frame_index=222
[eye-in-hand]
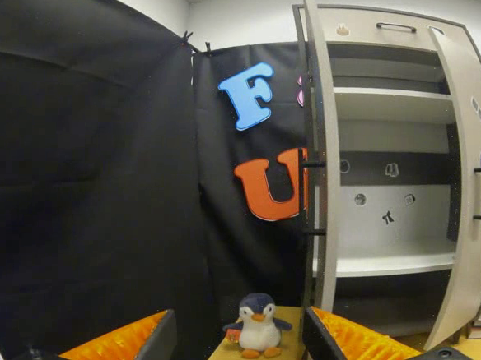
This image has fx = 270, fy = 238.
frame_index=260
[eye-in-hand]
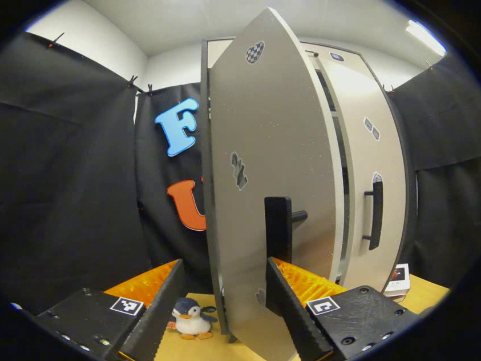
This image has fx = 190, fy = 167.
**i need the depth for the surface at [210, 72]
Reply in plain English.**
Roughly 361 millimeters from the viewpoint.

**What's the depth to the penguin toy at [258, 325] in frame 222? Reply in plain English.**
About 640 millimeters from the camera.

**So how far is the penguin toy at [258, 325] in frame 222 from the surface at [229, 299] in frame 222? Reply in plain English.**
Estimated: 525 millimeters.

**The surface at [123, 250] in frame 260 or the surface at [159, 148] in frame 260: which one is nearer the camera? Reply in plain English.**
It looks like the surface at [123, 250] in frame 260 is nearer.

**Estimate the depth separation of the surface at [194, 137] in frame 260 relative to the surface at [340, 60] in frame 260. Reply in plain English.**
It's 570 millimeters farther away.

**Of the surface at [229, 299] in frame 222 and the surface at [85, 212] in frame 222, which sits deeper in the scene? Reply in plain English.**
Looks like the surface at [229, 299] in frame 222.

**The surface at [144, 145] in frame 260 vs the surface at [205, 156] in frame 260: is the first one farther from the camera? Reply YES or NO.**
YES

